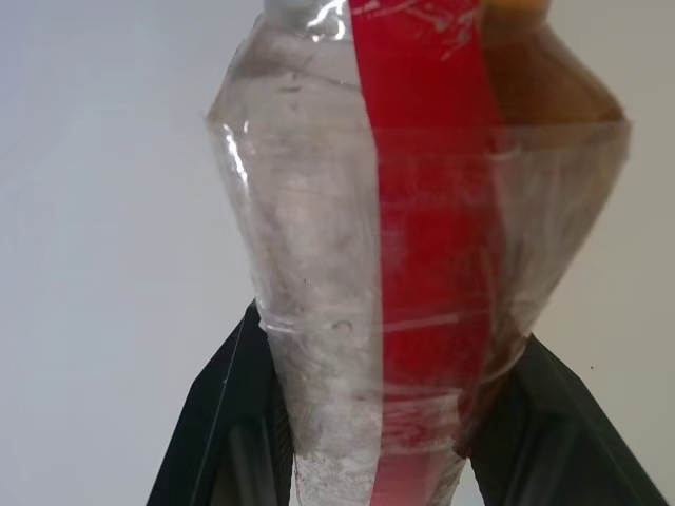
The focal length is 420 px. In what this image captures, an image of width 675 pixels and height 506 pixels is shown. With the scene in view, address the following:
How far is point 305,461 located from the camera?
3.00 inches

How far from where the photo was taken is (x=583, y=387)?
0.069 m

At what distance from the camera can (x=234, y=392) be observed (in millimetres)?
63

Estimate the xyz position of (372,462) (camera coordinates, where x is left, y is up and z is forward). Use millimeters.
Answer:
(-6, -36, 71)

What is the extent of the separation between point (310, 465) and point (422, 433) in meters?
0.023

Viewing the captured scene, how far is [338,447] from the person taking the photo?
7.1 centimetres

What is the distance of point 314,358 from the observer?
0.065m

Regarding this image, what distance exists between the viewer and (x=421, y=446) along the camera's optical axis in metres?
0.069

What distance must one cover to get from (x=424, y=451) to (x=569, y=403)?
0.024 metres

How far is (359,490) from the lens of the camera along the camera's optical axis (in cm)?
7.5

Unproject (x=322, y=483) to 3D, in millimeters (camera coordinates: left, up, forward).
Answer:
(3, -43, 78)

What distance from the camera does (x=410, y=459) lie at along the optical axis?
2.76 inches

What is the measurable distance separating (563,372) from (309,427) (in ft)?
0.143

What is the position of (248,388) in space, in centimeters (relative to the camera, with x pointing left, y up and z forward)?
(1.4, -2.1, 6.3)

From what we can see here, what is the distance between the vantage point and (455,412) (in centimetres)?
6.7

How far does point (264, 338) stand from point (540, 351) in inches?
1.85
